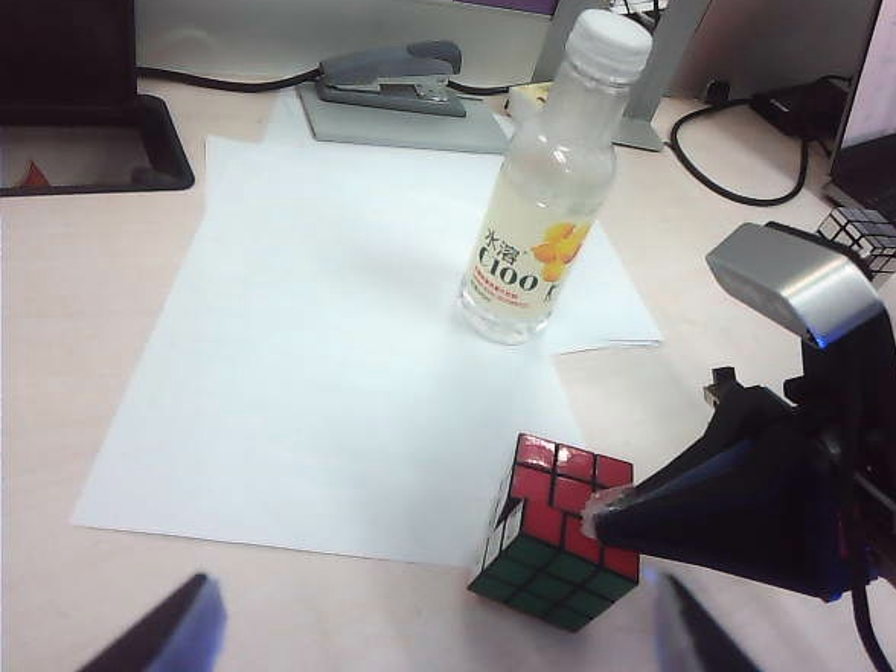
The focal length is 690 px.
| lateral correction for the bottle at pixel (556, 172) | Right. |
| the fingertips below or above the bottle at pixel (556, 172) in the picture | Below. |
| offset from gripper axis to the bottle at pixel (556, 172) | Right 1.4 in; down 1.5 in. |
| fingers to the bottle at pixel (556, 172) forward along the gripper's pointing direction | 11.7 in. |
